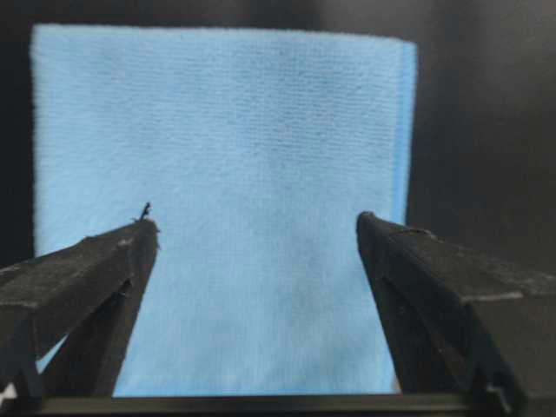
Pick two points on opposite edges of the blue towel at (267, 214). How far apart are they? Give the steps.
Actual size: about 15.1 cm
Endpoints: (35, 209), (404, 217)
Size in pixels = sqrt((404 - 35)^2 + (217 - 209)^2) = 369 px
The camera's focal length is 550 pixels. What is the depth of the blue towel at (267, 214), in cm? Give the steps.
Distance = focal length * actual size / size in pixels = 550 * 15.1 / 369 = 22.5 cm
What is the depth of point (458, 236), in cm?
22.4
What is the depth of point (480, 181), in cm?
22.3
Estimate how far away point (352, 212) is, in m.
0.22
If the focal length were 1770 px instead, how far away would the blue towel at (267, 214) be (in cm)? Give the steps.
Distance = focal length * actual size / size in pixels = 1770 * 15.1 / 369 = 72.4 cm
